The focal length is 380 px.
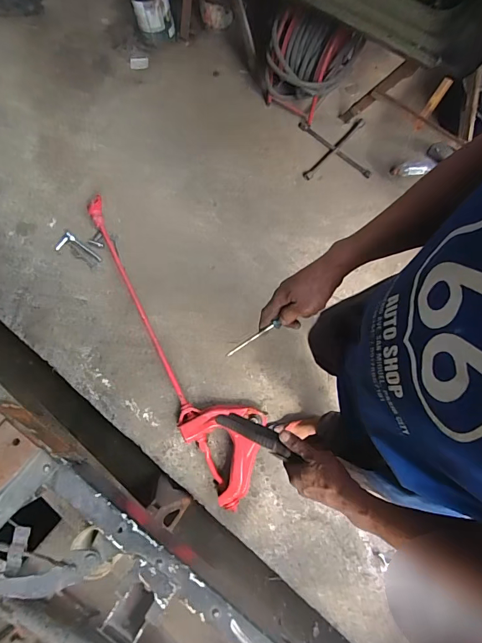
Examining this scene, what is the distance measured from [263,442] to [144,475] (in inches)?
36.34

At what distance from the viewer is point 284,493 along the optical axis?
4.191 ft

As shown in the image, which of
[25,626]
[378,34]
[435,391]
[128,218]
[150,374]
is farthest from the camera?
[128,218]

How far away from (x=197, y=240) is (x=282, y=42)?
77.4 cm

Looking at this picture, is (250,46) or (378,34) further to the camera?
(250,46)

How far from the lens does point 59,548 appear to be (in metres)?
1.038

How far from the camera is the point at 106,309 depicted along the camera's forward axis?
144.0 cm

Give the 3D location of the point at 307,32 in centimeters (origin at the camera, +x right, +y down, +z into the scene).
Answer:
(23.5, -101.7, 134.4)

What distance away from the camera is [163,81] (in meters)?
1.651

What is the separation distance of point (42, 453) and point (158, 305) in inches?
30.80

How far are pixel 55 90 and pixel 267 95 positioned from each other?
92.2 cm

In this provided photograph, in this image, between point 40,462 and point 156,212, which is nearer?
point 40,462

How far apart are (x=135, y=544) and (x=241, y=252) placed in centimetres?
107.0

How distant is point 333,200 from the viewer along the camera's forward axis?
153.3cm

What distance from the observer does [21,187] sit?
1.551m

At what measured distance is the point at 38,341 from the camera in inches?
55.78

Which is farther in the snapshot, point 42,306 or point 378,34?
point 42,306

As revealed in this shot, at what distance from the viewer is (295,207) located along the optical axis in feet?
5.036

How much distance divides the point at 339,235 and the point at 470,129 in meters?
0.560

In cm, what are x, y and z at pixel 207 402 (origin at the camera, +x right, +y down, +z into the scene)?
(-11.9, 28.6, 135.4)

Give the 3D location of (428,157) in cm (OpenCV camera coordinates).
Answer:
(75.4, -65.8, 153.2)

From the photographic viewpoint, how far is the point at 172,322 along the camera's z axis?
142.4cm

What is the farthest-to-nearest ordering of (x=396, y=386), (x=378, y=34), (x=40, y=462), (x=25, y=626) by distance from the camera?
(x=378, y=34) > (x=25, y=626) > (x=40, y=462) > (x=396, y=386)
